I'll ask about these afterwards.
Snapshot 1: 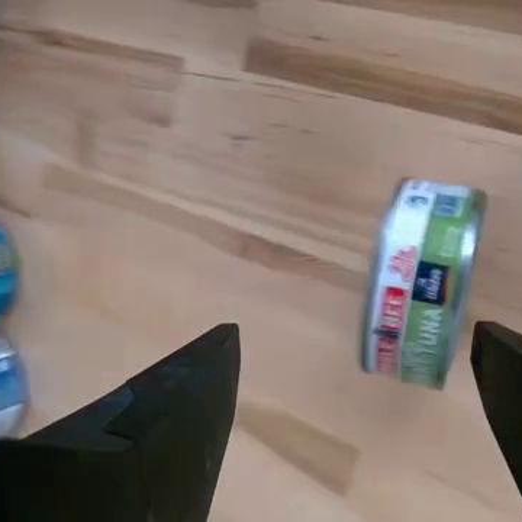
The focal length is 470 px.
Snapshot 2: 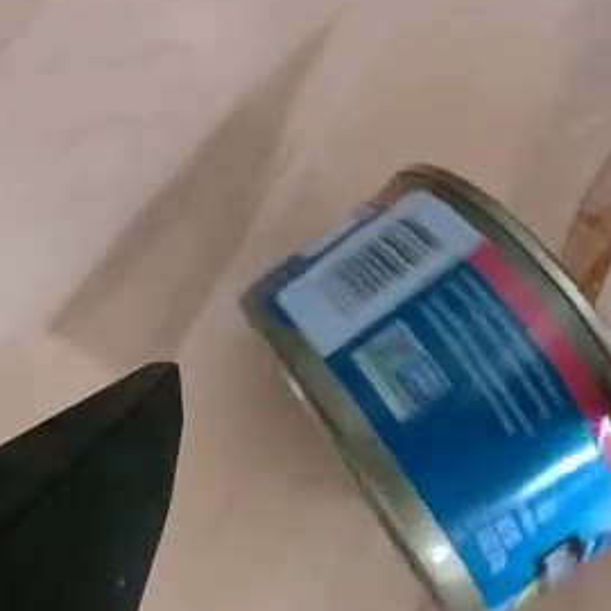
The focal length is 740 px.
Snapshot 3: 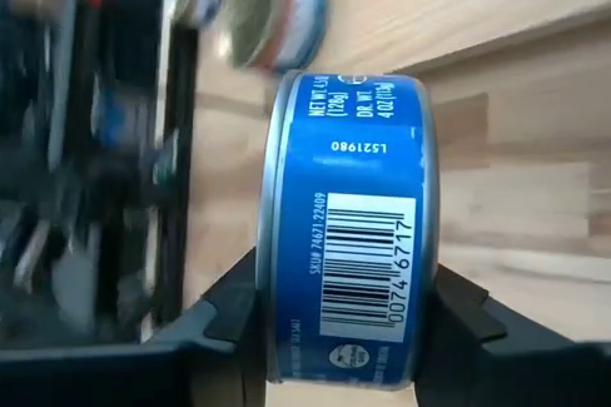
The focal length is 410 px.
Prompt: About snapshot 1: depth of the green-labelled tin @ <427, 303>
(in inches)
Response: Close to 6.3 inches.

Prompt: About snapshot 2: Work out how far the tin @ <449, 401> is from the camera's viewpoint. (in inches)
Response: Roughly 4.3 inches.

